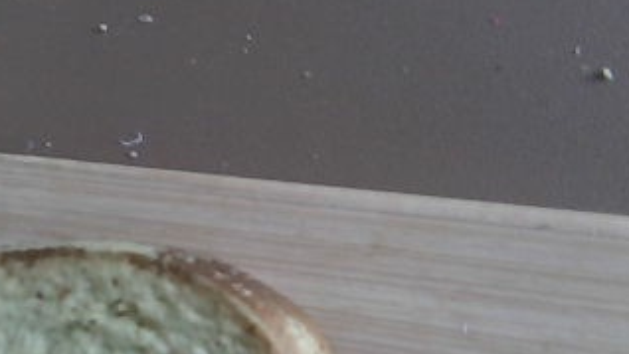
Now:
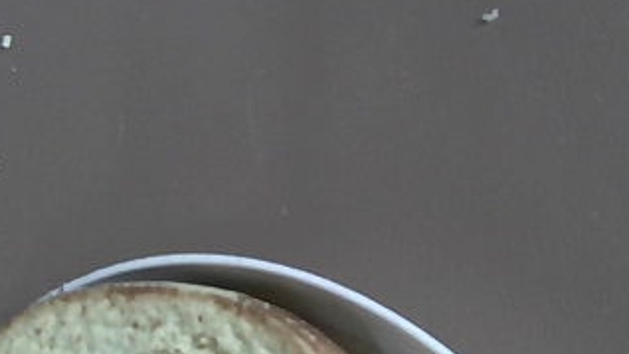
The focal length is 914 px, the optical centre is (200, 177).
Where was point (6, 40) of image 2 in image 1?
out of view
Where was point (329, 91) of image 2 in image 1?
out of view
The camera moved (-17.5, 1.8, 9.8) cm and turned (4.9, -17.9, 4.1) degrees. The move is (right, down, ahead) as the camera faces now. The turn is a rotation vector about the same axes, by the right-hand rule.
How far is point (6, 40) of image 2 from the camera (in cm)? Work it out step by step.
Match in image 1: out of view, so can't triangulate
Depth ≈ 29.0 cm
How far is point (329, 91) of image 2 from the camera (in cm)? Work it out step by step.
Match in image 1: out of view, so can't triangulate
Depth ≈ 23.1 cm
